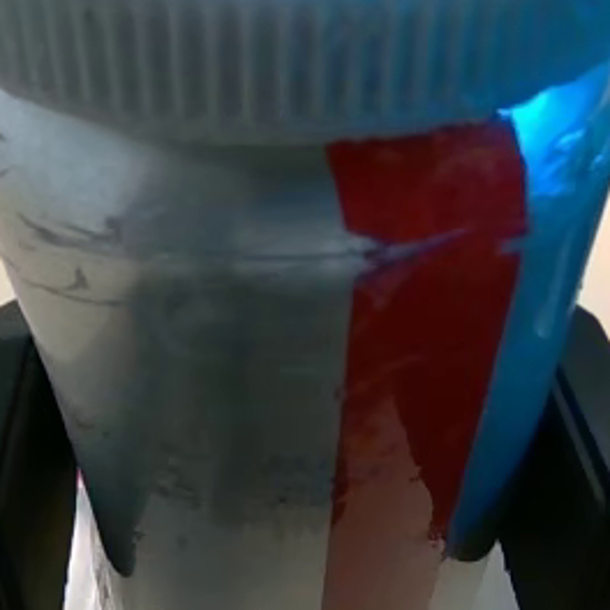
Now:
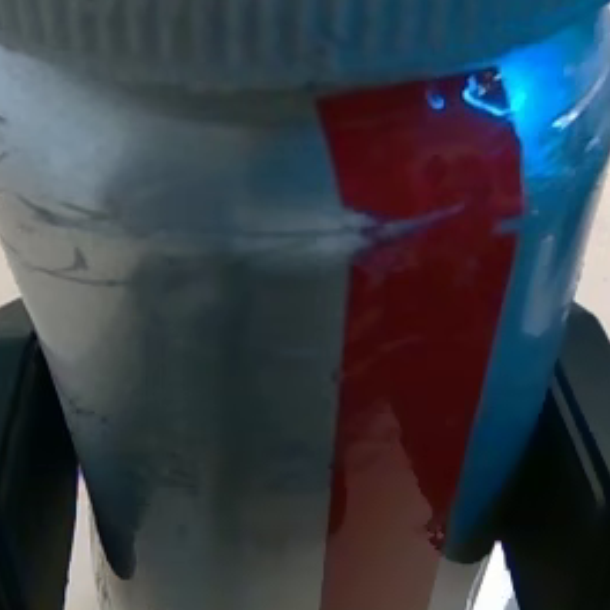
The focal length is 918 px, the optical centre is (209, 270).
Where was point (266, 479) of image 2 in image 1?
on the gripper
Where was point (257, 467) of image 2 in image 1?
on the gripper
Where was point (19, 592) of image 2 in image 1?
on the gripper
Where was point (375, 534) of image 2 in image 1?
on the gripper
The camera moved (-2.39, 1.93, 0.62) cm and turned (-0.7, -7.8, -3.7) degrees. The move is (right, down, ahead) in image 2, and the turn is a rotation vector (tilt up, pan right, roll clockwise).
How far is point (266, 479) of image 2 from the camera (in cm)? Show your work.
Same point in image 1: it moves with the camera, so can't triangulate
Depth by eye ≈ 8.6 cm
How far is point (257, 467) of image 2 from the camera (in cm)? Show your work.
Same point in image 1: it moves with the camera, so can't triangulate
Depth by eye ≈ 8.5 cm
